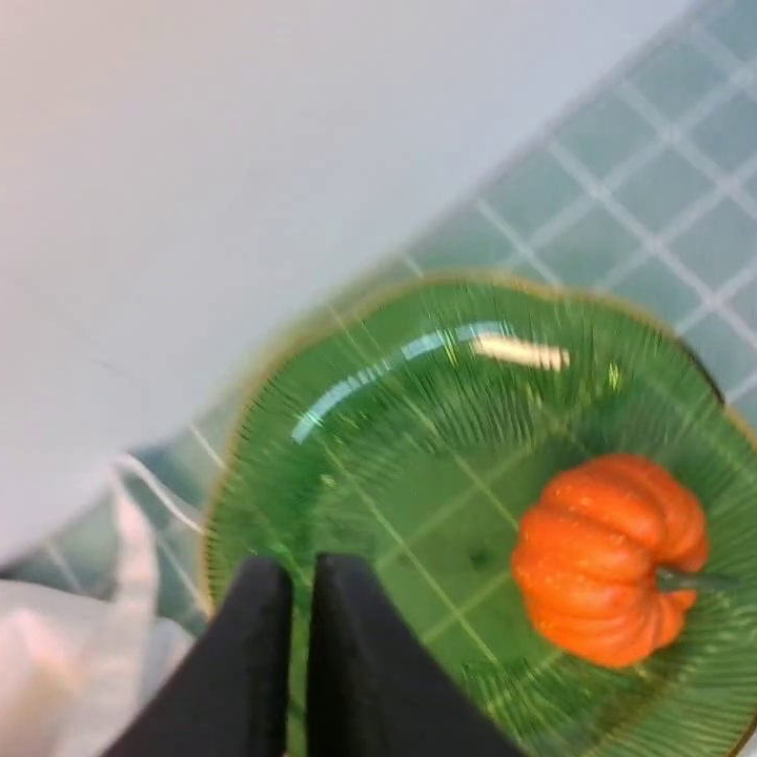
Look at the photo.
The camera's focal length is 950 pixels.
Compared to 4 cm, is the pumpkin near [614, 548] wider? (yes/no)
yes
